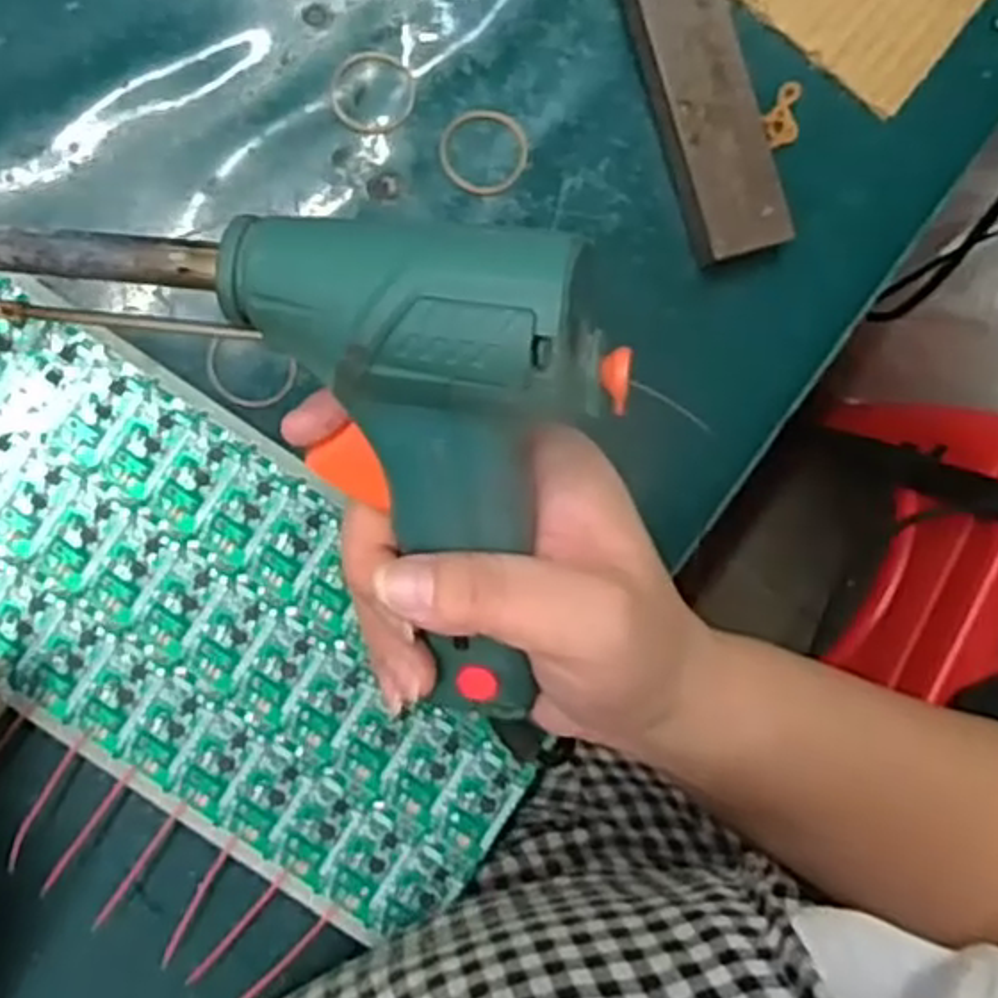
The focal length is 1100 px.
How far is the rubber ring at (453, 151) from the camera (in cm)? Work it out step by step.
Edges: (437, 154), (531, 154)
True span ≈ 3.3 cm
Apparent span = 531 − 437 = 94 px
Depth = focal length × true span / apparent span = 1100 × 3.3 / 94 = 38.6 cm
